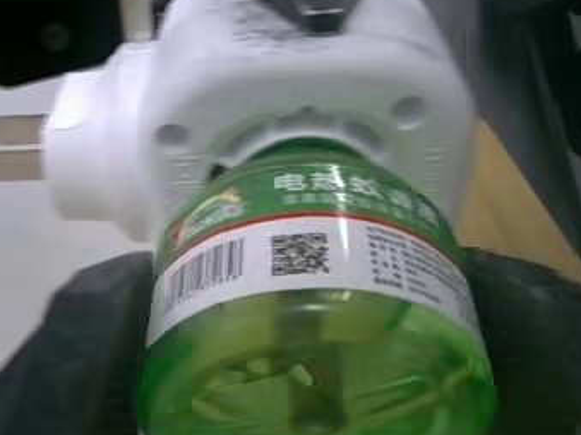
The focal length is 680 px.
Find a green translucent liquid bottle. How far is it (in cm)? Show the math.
Location: (244, 405)
Endpoints: (151, 321), (475, 321)
Apparent span = 475 - 151 = 324 px
True span ≈ 3.6 cm
Depth = focal length * true span / apparent span = 680 * 3.6 / 324 = 7.6 cm
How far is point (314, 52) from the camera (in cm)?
9.5
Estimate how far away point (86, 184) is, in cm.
12.2
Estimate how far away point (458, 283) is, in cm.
7.8
